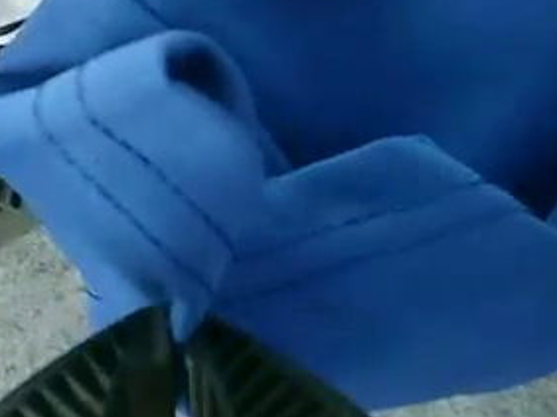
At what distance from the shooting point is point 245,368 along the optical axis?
0.115 m

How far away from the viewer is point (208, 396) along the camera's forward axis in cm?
11.5

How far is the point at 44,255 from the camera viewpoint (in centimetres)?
25.4

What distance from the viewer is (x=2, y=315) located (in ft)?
0.850

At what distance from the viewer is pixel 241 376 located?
11.4 centimetres

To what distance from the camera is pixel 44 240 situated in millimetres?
254

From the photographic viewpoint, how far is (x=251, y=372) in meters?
0.114
